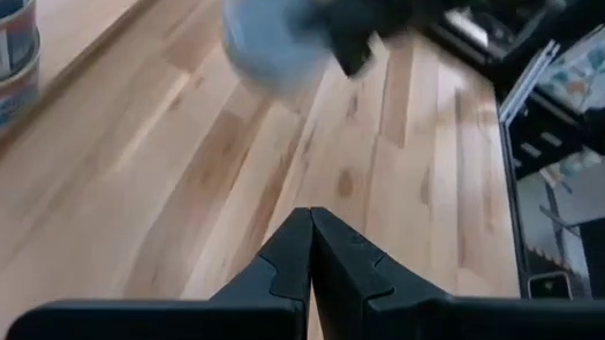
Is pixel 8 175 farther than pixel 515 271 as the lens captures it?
No

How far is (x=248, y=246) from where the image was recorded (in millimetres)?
316

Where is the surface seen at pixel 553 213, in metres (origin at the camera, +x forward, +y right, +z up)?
(2.226, 1.440, -0.250)

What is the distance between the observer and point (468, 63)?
0.704 m

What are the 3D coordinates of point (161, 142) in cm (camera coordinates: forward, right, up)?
(32.3, -12.5, 2.5)

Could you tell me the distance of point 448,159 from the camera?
0.520m

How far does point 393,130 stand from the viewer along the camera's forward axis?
49.3 centimetres

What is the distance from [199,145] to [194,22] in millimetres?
167

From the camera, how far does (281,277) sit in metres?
0.065

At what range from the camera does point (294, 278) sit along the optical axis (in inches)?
2.57

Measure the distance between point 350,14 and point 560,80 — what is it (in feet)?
10.072

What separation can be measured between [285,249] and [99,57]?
34.0 cm

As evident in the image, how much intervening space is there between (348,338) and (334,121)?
1.276 feet

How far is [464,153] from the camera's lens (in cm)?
54.7

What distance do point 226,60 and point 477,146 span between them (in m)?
0.393

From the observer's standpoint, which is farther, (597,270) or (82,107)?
(597,270)

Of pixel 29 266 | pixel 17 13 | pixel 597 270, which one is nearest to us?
pixel 17 13

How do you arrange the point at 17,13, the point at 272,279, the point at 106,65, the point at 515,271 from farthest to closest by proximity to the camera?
1. the point at 515,271
2. the point at 106,65
3. the point at 17,13
4. the point at 272,279

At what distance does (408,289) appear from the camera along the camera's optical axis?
0.205 feet

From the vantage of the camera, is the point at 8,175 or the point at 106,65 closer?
the point at 8,175

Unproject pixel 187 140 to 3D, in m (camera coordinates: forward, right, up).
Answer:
(0.337, -0.106, 0.028)

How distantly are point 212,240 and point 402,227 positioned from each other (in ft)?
0.702

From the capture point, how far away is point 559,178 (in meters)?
2.502
